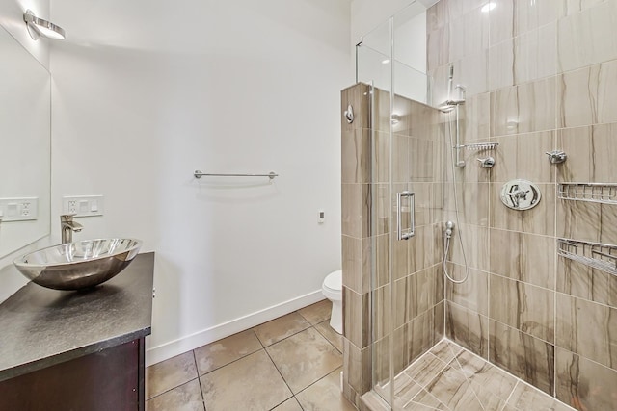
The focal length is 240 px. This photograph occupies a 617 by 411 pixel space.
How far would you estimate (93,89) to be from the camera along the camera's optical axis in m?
1.45

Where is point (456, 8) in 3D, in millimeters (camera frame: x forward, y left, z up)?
(1758, -1073, 1433)

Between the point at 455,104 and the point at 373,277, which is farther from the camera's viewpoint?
the point at 455,104

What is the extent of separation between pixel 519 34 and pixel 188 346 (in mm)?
3037

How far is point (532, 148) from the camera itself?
1.43 metres

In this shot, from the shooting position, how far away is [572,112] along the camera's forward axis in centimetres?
129

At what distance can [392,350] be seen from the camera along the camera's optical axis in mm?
1482

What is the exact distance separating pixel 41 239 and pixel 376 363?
1.95m

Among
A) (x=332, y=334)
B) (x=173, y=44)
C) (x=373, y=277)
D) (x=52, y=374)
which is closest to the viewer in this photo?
(x=52, y=374)

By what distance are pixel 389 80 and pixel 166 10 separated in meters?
1.58

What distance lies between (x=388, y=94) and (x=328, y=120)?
3.77 feet

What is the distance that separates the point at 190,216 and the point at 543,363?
2444mm

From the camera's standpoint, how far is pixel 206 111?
5.97 ft

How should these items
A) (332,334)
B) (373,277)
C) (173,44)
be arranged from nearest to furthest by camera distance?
(373,277) → (173,44) → (332,334)

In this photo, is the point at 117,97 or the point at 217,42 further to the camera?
the point at 217,42

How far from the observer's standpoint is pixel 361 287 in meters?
1.32

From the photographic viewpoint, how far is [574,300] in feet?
4.33

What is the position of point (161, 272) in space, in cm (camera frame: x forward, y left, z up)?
(170, 103, -47)

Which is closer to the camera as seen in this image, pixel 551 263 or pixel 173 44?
pixel 551 263

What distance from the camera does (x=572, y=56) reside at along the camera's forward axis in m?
1.28

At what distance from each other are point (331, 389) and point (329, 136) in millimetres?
2132

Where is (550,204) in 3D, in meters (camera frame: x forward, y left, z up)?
(1.38, -1.38, 0.01)

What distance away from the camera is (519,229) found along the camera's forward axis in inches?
59.6
